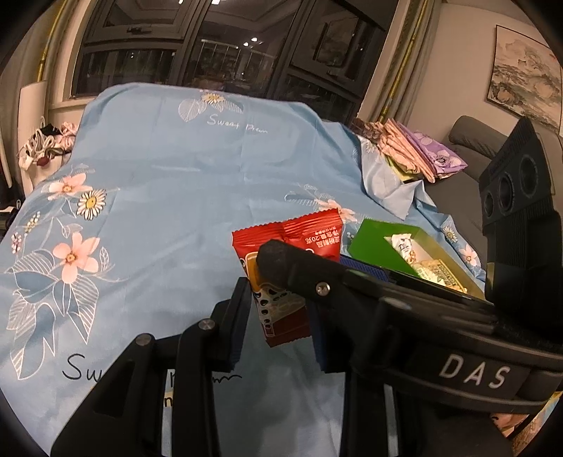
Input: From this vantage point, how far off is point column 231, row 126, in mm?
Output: 525 mm.
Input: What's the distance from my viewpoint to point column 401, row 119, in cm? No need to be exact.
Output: 116 cm.
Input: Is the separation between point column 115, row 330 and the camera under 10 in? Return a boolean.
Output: True
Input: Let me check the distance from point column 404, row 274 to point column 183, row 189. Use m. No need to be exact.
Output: 0.38 m.
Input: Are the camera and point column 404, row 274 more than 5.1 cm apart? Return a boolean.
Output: True
